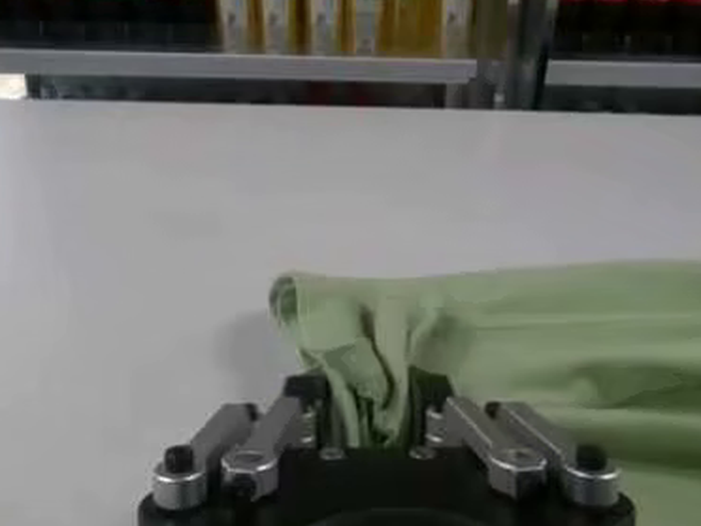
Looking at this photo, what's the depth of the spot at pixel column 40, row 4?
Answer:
0.977 metres.
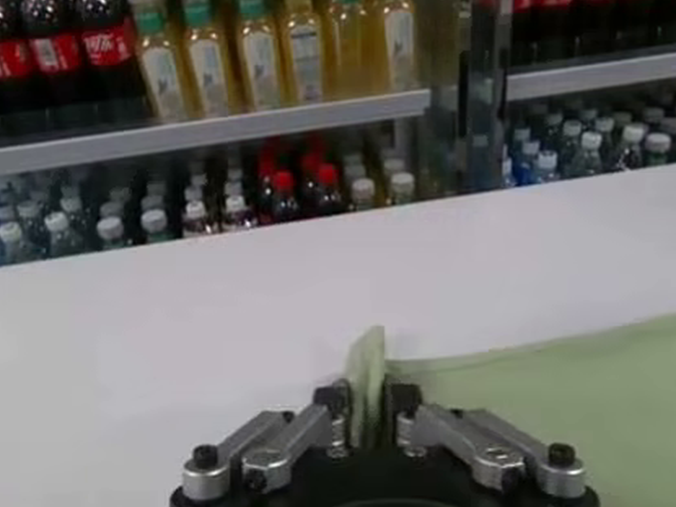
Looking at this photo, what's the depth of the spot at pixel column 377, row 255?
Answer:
0.326 metres.
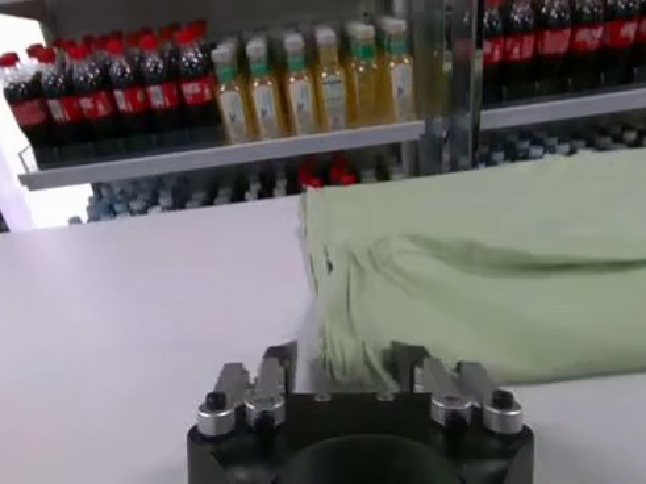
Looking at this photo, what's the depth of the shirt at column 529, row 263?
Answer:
0.292 metres.
